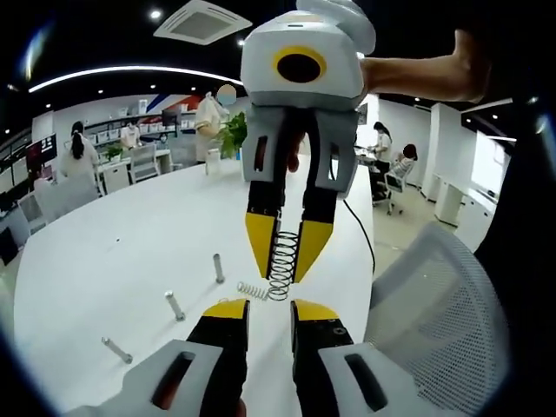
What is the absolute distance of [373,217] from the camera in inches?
93.62

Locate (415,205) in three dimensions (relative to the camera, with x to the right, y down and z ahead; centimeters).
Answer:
(296.3, -23.2, 297.6)

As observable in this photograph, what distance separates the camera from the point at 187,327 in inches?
8.21

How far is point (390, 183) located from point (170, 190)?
2.823 m

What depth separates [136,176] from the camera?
7.410ft

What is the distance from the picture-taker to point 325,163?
0.116 metres

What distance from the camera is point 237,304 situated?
9.6 cm

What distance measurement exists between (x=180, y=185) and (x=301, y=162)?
101.0cm

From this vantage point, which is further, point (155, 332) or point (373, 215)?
point (373, 215)

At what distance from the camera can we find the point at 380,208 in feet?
8.816

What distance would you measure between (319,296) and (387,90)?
1.063 feet

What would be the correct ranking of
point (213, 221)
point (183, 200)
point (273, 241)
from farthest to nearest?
point (183, 200)
point (213, 221)
point (273, 241)

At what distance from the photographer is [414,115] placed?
347.5 centimetres

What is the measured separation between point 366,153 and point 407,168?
1.041 m

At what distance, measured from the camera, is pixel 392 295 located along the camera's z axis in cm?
25.1

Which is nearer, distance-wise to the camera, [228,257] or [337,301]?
[337,301]

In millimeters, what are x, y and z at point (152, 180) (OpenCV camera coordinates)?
(-725, -218, 916)

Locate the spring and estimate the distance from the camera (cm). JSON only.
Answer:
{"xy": [283, 260], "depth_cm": 13.2}
